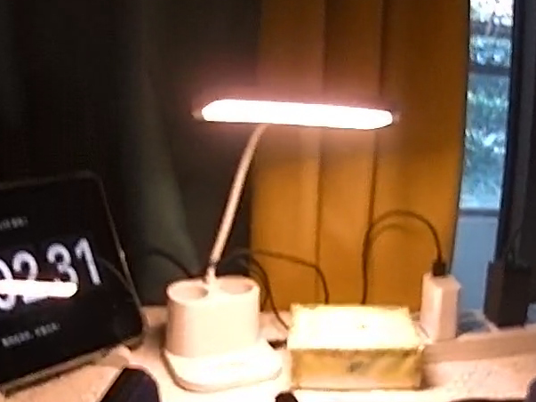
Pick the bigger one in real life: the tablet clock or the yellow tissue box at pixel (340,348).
tablet clock
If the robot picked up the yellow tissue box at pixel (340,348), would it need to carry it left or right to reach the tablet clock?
left
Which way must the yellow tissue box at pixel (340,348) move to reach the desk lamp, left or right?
left
